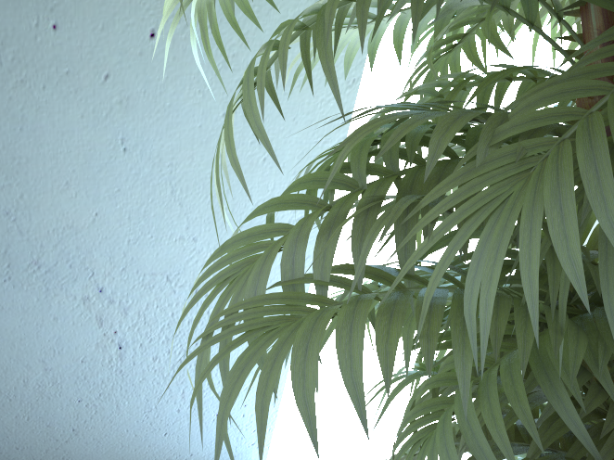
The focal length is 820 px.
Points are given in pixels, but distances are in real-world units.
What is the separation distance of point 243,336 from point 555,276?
0.64ft

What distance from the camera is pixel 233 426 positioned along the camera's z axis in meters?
2.33

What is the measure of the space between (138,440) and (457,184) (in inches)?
77.8

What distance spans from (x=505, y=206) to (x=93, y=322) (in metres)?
1.59

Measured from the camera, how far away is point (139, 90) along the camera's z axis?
149 cm

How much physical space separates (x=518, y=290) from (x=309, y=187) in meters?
0.20

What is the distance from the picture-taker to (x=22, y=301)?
1.79 m

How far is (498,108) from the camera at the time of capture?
0.54 meters

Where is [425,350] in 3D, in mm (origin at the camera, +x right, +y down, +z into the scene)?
(63, 64, 443)

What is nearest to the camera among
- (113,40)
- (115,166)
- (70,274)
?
(113,40)

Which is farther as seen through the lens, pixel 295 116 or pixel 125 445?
pixel 125 445

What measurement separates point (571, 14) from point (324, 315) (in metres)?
0.34

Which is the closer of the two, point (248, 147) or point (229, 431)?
point (248, 147)

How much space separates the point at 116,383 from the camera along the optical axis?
207 cm

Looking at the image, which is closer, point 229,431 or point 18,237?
point 18,237

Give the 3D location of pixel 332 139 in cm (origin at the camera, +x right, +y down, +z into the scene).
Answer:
(5, -19, 168)

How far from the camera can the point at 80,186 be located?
1.61 m

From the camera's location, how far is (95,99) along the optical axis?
1481 millimetres

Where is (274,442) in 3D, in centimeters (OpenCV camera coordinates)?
(-11, 70, 275)

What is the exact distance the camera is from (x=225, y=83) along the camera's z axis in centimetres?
152

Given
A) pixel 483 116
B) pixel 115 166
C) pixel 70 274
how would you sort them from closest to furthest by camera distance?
1. pixel 483 116
2. pixel 115 166
3. pixel 70 274

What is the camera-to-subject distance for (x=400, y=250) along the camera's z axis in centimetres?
54

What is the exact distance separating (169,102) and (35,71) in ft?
0.79
